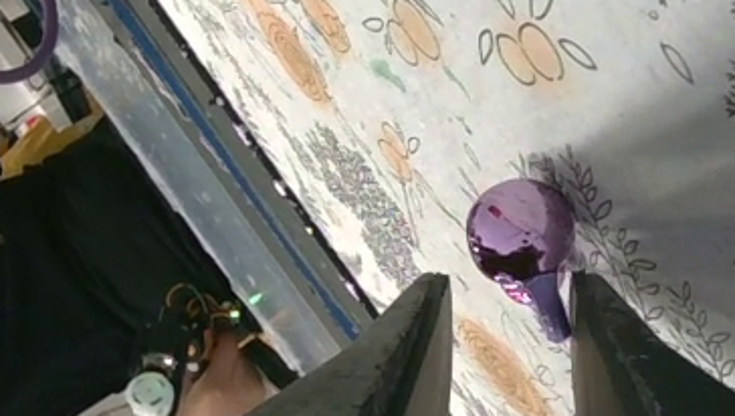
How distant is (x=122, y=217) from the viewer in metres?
1.201

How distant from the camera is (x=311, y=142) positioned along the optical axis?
27.6 centimetres

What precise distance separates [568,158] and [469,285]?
96 mm

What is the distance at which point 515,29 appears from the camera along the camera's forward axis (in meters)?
0.125

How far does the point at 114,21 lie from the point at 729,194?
378 millimetres

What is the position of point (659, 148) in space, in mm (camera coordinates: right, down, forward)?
(39, -8, 112)

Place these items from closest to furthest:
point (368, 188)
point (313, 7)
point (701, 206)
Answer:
point (701, 206), point (313, 7), point (368, 188)

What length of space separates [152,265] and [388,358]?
1.136m

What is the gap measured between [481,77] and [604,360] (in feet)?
0.198

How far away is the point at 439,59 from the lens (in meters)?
0.156

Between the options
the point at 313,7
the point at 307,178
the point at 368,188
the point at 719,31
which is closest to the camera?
the point at 719,31

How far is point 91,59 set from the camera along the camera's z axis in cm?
67.7

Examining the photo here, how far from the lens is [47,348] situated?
114.8 cm

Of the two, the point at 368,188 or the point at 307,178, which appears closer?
the point at 368,188

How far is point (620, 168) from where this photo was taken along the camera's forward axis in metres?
0.124

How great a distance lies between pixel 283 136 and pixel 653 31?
215mm

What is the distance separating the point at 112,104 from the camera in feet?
2.459

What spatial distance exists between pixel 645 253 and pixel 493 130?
3.6cm

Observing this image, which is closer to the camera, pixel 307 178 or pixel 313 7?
pixel 313 7

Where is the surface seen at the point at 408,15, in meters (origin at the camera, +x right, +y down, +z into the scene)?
(0.008, -0.034, 0.156)

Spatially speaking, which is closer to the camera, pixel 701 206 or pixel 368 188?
pixel 701 206

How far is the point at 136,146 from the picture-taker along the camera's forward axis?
81.1 cm

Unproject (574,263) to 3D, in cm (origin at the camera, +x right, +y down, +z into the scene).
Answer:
(3.8, 1.0, 15.8)
